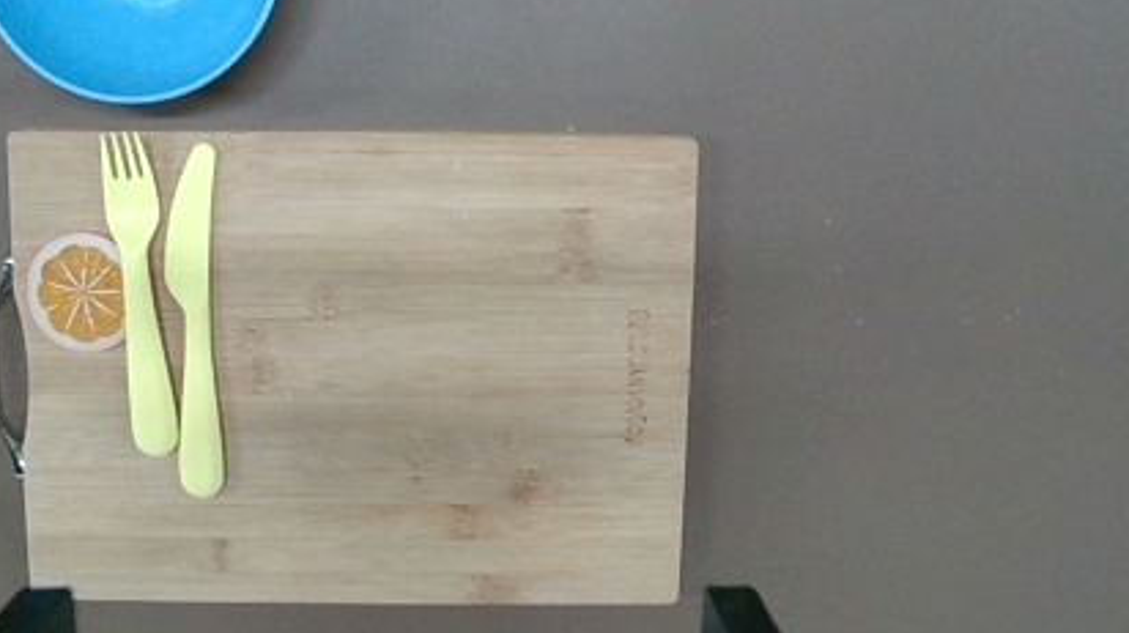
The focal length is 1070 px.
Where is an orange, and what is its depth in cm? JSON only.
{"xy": [75, 272], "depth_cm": 50.5}
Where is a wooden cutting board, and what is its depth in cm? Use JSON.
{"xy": [453, 321], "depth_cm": 51.5}
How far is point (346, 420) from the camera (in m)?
0.521
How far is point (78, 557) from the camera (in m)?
0.529
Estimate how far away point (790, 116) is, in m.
0.515
